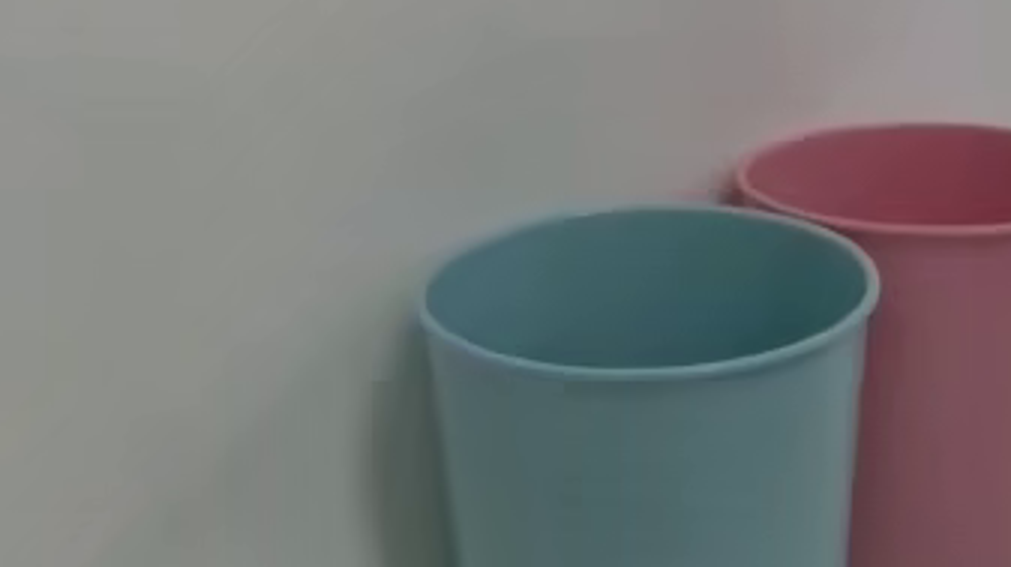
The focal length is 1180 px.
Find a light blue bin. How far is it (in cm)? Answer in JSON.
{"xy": [649, 478], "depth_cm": 38.1}
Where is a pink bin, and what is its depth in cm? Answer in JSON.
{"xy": [994, 277], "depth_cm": 45.9}
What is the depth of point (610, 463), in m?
0.379
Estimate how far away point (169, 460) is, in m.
0.436
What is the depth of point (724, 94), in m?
0.543
